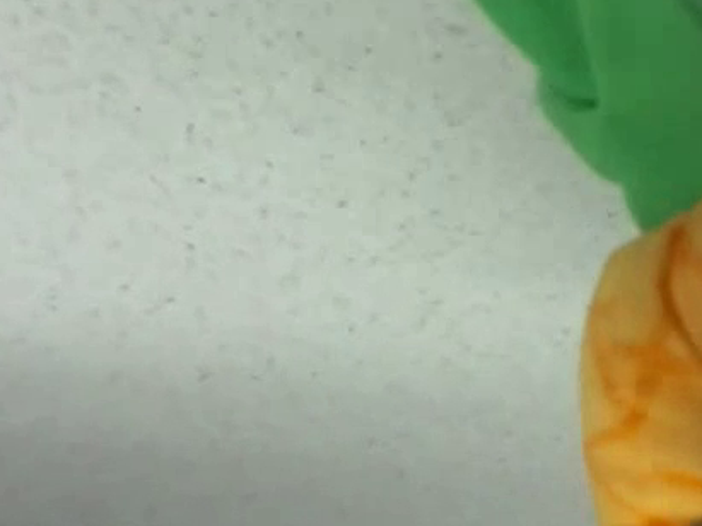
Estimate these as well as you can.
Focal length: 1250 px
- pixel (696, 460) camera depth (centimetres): 14.8
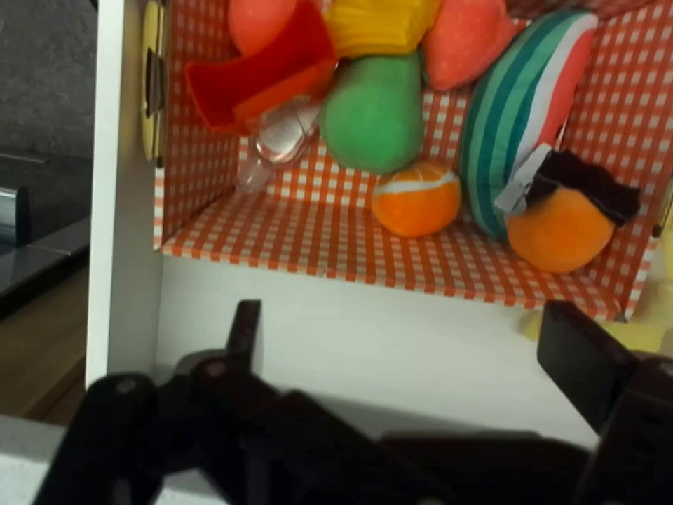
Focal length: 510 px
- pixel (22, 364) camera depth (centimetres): 35.4
